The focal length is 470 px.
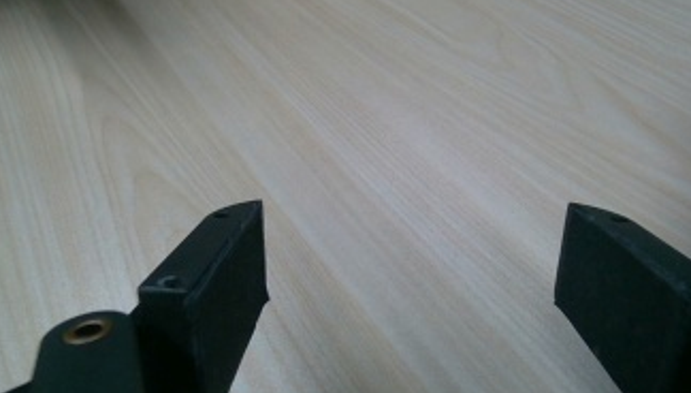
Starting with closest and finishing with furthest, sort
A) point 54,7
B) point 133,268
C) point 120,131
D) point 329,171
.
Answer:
point 133,268 < point 329,171 < point 120,131 < point 54,7

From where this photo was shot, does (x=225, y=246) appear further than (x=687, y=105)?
No

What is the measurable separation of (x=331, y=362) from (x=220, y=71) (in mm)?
156

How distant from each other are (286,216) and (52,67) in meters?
0.17

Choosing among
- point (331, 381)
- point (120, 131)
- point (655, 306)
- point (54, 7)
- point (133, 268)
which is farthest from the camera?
point (54, 7)

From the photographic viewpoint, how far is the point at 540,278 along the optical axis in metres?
0.15

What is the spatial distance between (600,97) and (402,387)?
0.501 ft

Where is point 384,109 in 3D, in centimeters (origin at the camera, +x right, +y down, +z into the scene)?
(1.8, -3.8, 20.4)

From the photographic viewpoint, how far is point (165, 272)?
71 millimetres

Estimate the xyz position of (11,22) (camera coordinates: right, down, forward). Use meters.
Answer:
(-0.193, -0.101, 0.276)

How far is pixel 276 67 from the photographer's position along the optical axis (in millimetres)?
230

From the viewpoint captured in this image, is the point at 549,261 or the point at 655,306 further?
the point at 549,261

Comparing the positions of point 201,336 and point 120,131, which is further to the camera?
point 120,131

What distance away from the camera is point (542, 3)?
0.25 meters

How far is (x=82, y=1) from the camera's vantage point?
0.944ft

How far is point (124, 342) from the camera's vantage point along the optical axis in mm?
62

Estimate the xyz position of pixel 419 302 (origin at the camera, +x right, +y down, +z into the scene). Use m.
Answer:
(0.023, 0.034, 0.146)

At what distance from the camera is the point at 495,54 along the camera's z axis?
22.2cm

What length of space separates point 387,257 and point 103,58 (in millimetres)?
190

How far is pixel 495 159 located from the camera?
18.1 centimetres

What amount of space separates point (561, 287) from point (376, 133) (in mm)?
111

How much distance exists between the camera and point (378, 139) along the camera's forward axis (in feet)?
0.63

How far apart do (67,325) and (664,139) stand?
0.20 metres
